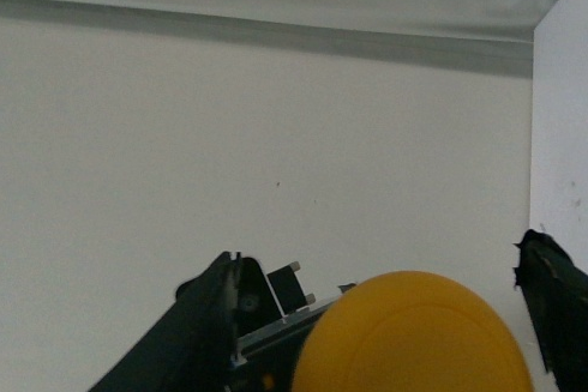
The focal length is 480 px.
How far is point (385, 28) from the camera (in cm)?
82.2
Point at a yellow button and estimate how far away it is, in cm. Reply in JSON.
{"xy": [411, 353], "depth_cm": 6.9}
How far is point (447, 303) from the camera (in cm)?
7.2
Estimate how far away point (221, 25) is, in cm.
86.5
